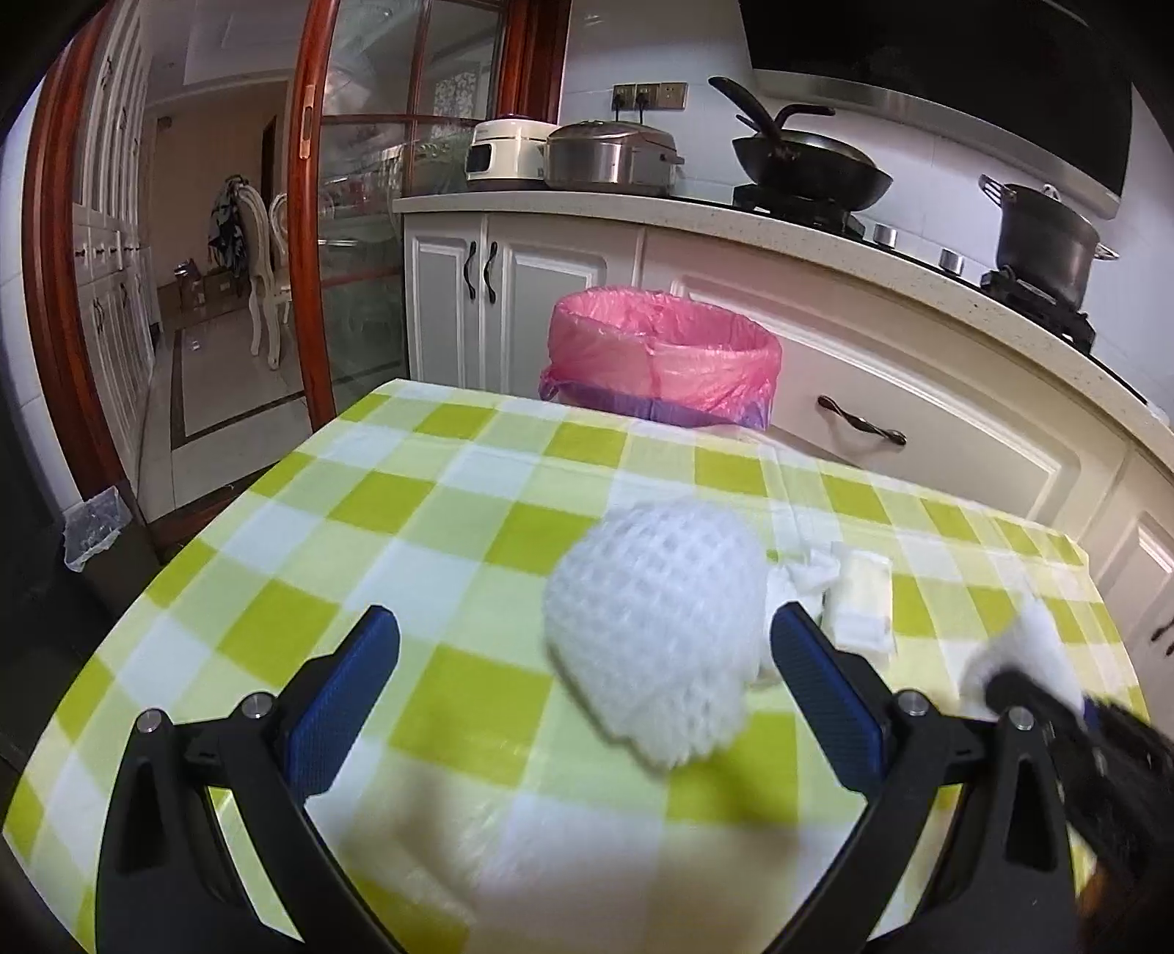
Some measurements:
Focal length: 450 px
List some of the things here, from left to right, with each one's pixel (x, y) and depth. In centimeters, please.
1. white chair: [266, 294]; 176.6 cm
2. white chair: [278, 209]; 221.1 cm
3. white rice cooker: [505, 153]; 91.7 cm
4. crumpled white tissue: [654, 616]; 13.5 cm
5. pink trash bin: [662, 357]; 36.7 cm
6. black wok: [814, 166]; 51.1 cm

